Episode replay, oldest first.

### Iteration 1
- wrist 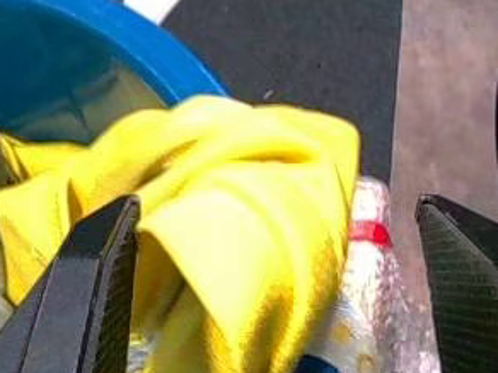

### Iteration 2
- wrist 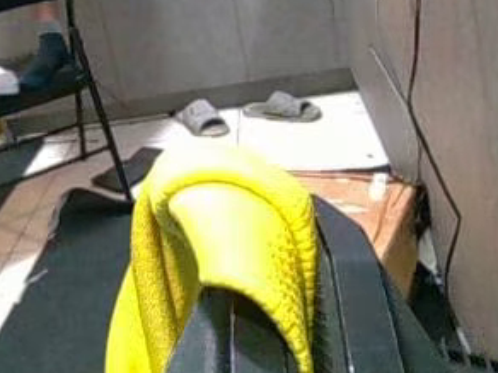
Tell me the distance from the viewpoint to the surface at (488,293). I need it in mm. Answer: 947mm or so.
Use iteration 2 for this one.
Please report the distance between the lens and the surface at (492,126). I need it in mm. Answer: The surface at (492,126) sits about 792mm away.
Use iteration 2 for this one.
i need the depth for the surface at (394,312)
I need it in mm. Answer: Around 84mm.
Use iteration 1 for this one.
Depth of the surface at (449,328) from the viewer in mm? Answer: The camera is 104mm from the surface at (449,328).
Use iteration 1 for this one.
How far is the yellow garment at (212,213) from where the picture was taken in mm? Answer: The depth is 107mm.
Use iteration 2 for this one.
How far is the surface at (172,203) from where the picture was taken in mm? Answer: The surface at (172,203) sits about 89mm away.
